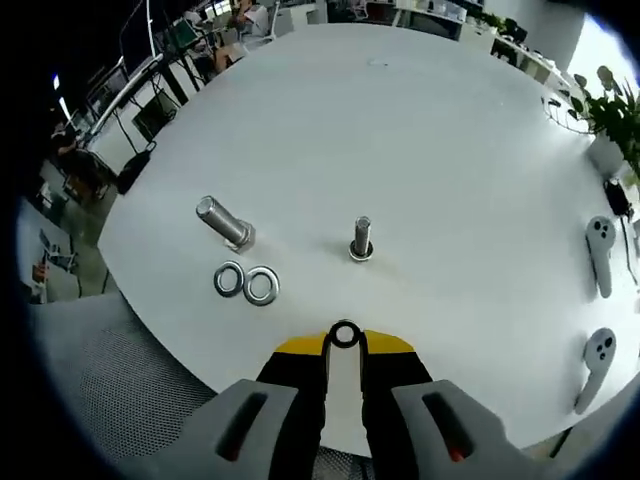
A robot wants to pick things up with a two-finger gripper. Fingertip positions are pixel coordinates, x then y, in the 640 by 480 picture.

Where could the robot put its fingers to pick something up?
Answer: [[202, 244], [248, 201]]

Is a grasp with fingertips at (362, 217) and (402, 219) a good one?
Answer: No

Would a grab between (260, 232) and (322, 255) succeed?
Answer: No

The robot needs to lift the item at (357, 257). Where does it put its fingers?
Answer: [[340, 240], [382, 244]]

